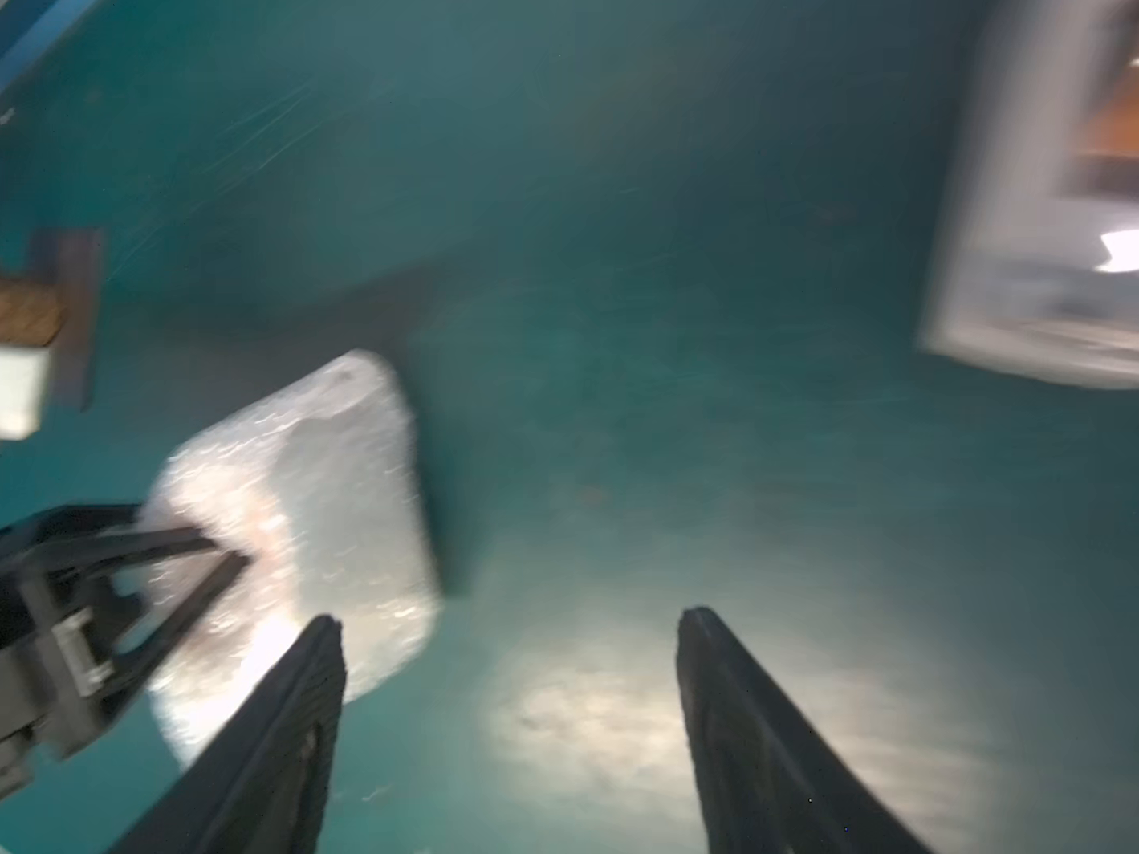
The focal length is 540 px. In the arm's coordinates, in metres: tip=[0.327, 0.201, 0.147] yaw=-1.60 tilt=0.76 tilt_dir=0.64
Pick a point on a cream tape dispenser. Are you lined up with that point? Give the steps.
Cream tape dispenser: at (1077, 227)
Going straight down, the gripper lands at: (675, 538)
Offset right in the picture ≈ 0.108 m
Offset up in the picture ≈ 0.087 m
Picture right, in the arm's axes = (cos(yaw), sin(yaw)) = (cos(-1.60), sin(-1.60)) = (-0.029, -1.000)
Picture up, in the arm's axes = (-sin(yaw), cos(yaw)) = (1.000, -0.029)
Move = offset right × picture right + offset up × picture up = 0.108 × (-0.029, -1.000) + 0.087 × (1.000, -0.029) = (0.084, -0.111) m
Goal = tip + move = (0.327, 0.201) + (0.084, -0.111) = (0.411, 0.090) m
Length of the move = √(0.084² + (-0.111)²) = 0.139 m
Lined up (within 0.02 m)? 0.139 ≥ 0.02, so no
